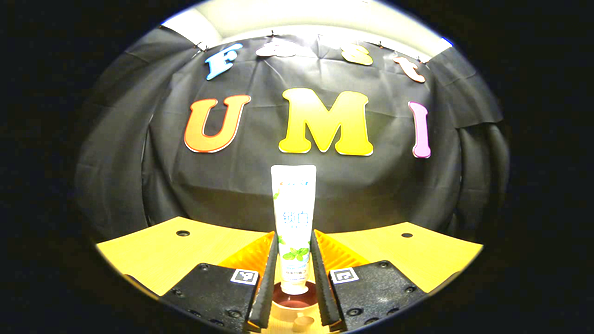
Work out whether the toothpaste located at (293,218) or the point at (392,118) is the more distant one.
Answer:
The point at (392,118)
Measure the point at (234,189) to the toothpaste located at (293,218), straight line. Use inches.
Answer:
~16 inches
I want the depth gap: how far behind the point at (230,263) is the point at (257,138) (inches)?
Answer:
~16 inches
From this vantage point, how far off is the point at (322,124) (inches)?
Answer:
~19 inches
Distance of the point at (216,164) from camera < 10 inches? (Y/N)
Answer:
N
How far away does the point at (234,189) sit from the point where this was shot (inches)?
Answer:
~18 inches
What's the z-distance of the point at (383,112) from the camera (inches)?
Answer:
~19 inches
